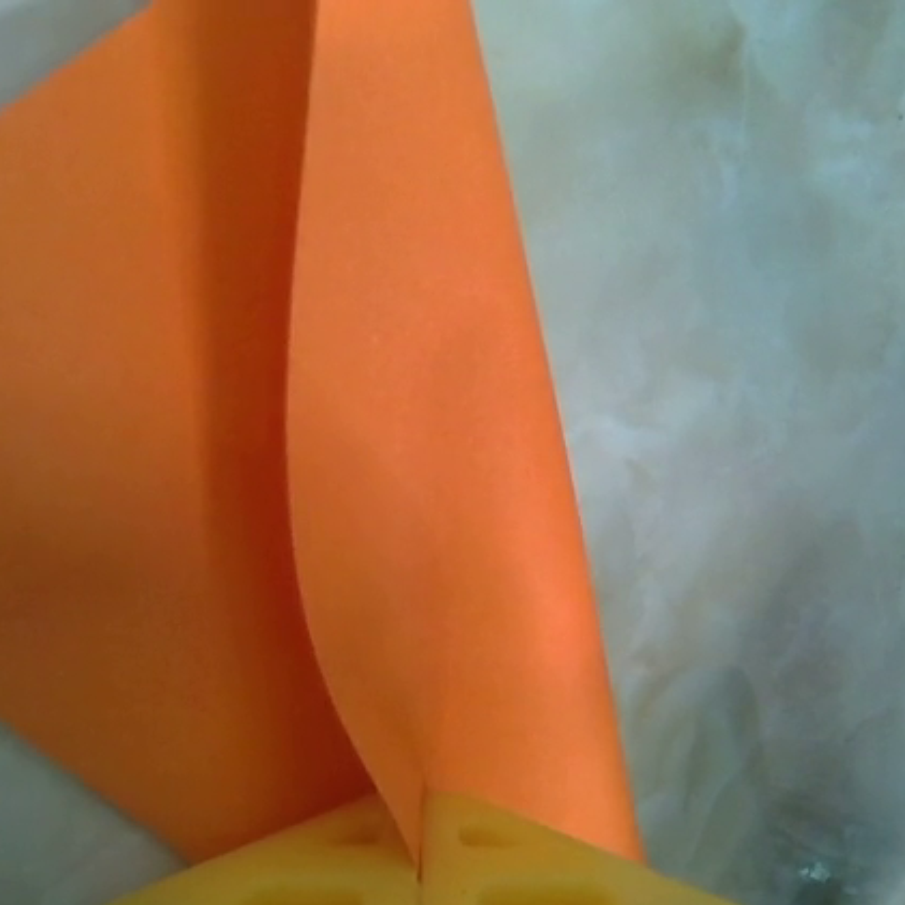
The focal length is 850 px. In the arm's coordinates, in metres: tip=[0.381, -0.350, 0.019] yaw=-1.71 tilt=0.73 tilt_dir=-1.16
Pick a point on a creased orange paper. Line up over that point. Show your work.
Creased orange paper: at (153, 409)
Going straight down, the gripper lands at: (405, 822)
Error right in the image ≈ -0.029 m
Error up in the image ≈ 0.045 m
Image right, in the arm's axes = (cos(yaw), sin(yaw)) = (cos(-1.71), sin(-1.71)) = (-0.139, -0.990)
Image up, in the arm's axes = (-sin(yaw), cos(yaw)) = (0.990, -0.139)
Move = error right × image right + error up × image up = -0.029 × (-0.139, -0.990) + 0.045 × (0.990, -0.139) = (0.049, 0.022) m
Target = tip + move = (0.381, -0.350) + (0.049, 0.022) = (0.430, -0.328) m
Distance to move = √(0.049² + 0.022²) = 0.054 m
Lined up already (within 0.02 m)? 0.054 ≥ 0.02, so no
